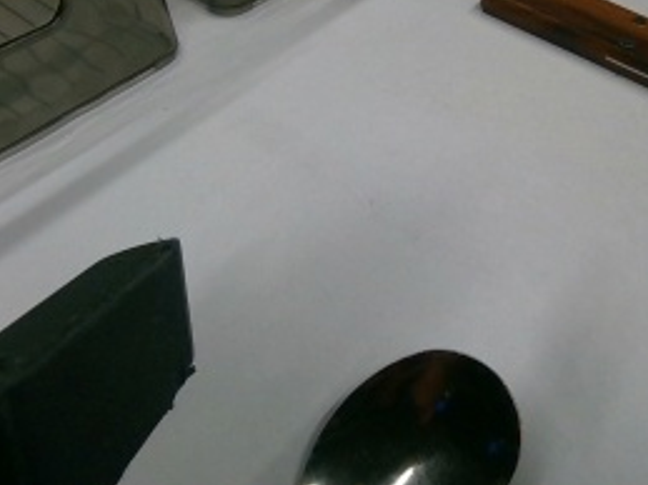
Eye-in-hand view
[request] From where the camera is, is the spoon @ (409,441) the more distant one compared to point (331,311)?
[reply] no
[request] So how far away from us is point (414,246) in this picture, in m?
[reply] About 0.157 metres.
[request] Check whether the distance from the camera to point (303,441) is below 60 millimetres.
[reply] no
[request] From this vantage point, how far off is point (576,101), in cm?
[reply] Looks like 18.9 centimetres.
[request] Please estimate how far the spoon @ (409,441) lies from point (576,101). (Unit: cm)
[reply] Roughly 14.2 centimetres in a straight line.
